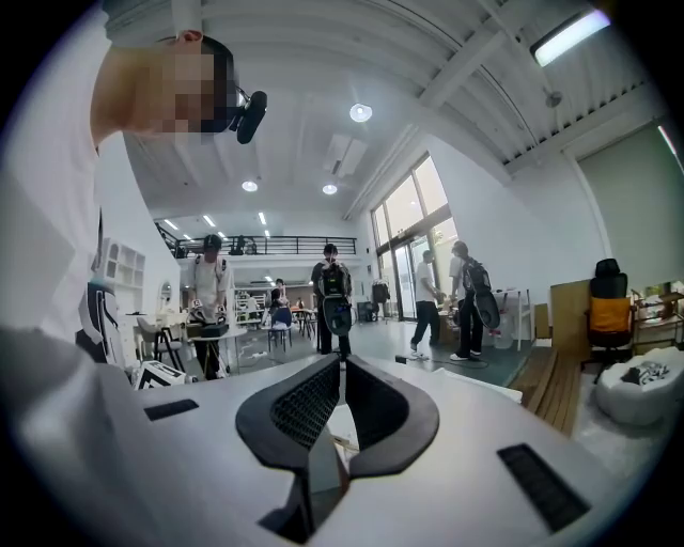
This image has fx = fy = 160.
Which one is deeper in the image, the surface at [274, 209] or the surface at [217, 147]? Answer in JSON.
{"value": "surface at [274, 209]"}
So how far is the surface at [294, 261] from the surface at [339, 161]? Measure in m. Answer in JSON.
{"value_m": 3.53}
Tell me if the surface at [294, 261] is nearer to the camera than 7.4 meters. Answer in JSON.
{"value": true}
